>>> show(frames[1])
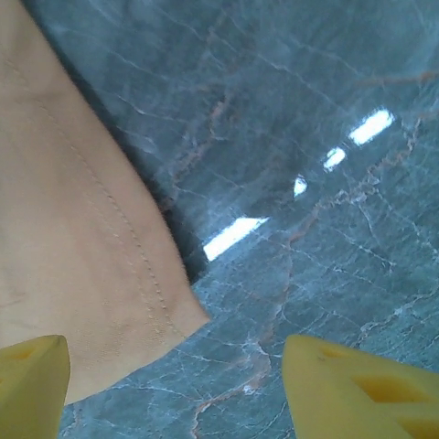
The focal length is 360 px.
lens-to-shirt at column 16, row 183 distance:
12.4 centimetres
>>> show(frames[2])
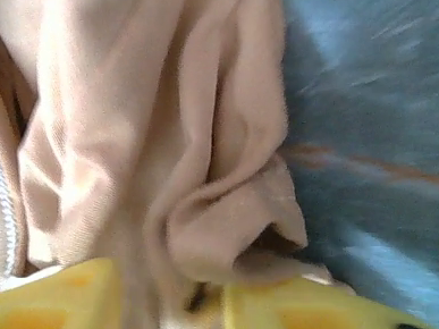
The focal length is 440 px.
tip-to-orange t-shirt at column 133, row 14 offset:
left: 0.8 centimetres; up: 5.1 centimetres; forward: 1.8 centimetres
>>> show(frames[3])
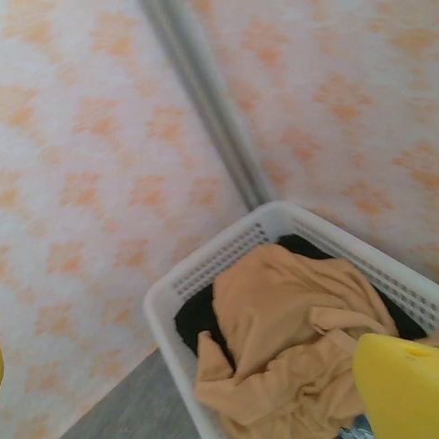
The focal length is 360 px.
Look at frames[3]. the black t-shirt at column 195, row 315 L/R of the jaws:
right
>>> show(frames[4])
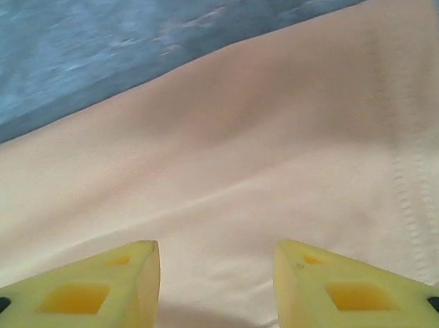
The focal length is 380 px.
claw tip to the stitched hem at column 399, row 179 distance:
7.2 centimetres
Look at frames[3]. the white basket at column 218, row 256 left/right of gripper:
right
